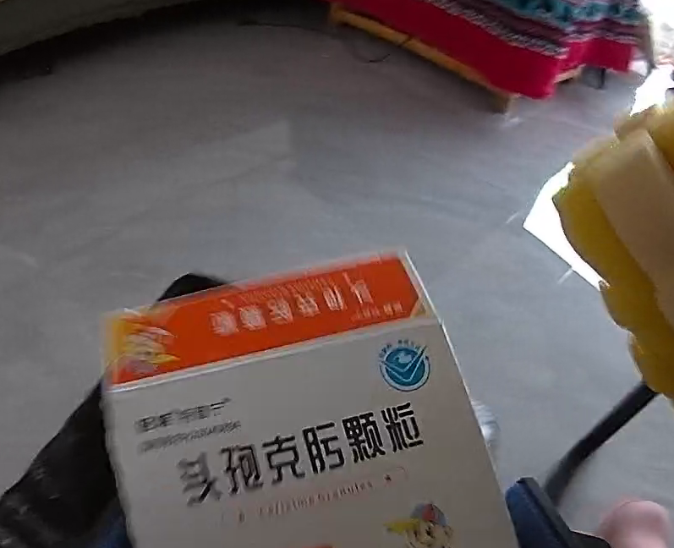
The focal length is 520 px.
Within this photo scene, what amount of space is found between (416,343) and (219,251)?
738 millimetres

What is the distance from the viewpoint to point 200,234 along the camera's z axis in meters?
0.845

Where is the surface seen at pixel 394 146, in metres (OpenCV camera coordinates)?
(0.127, -0.286, 1.139)

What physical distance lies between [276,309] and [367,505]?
4.8 centimetres

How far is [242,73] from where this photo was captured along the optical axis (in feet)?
4.240

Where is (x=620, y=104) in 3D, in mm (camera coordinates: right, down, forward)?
(1149, -747, 1854)

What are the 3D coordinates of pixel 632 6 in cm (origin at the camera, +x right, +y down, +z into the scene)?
(105.6, -103.2, 150.5)

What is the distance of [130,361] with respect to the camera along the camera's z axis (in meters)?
0.110

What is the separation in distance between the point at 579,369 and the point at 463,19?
1.013m

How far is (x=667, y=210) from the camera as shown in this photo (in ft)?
0.256

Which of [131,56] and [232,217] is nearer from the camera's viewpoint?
[232,217]

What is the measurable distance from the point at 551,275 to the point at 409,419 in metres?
0.908

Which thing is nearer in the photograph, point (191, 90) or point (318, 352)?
point (318, 352)

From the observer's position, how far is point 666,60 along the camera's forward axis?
2.497 meters

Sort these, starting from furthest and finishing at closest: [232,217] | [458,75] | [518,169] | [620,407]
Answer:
[458,75] → [518,169] → [232,217] → [620,407]

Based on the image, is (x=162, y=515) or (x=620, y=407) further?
(x=620, y=407)

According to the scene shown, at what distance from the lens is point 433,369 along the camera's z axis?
0.371 feet

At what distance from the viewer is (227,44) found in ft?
4.692

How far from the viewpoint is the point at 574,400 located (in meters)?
0.724

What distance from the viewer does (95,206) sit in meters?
0.859

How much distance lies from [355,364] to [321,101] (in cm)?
121.1

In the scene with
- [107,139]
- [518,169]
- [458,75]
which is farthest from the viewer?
[458,75]

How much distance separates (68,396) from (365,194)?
2.092ft
